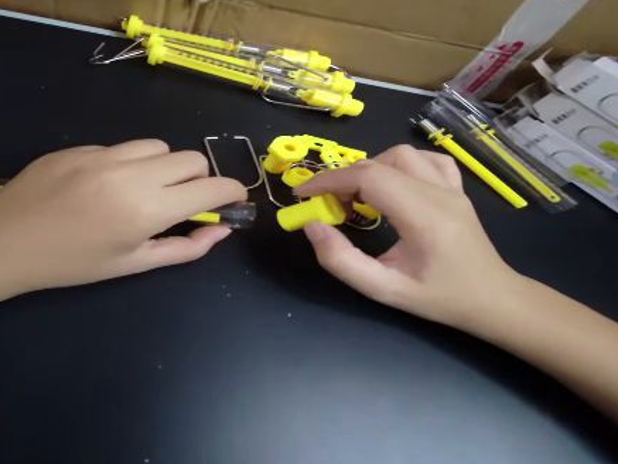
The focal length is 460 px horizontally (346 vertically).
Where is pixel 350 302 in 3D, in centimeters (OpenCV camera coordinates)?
(2.0, 4.8, 27.0)

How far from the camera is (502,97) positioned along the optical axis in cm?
44.3

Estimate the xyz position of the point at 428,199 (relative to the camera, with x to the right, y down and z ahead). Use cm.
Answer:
(5.1, -2.1, 21.5)

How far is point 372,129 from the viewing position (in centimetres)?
36.6

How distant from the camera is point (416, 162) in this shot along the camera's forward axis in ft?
0.787

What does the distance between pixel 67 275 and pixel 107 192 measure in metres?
0.053

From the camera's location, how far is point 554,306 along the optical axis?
26.2cm

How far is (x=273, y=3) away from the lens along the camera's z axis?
0.318 meters

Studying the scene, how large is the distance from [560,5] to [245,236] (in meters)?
0.328

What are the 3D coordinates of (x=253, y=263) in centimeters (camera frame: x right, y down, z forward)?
(-3.1, 2.2, 25.5)

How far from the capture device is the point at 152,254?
0.718 feet

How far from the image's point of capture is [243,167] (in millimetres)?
291

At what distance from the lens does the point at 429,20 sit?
348 millimetres

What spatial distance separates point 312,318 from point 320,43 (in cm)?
27.9

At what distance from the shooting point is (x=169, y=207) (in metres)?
0.195
